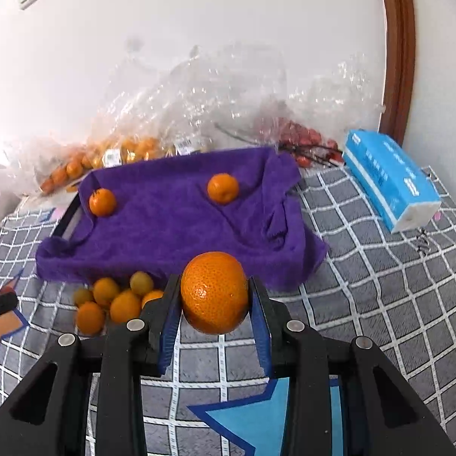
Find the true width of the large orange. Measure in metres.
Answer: About 0.030 metres.
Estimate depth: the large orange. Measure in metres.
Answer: About 0.095 metres.
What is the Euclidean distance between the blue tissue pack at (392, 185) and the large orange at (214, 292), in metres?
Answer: About 0.255 metres.
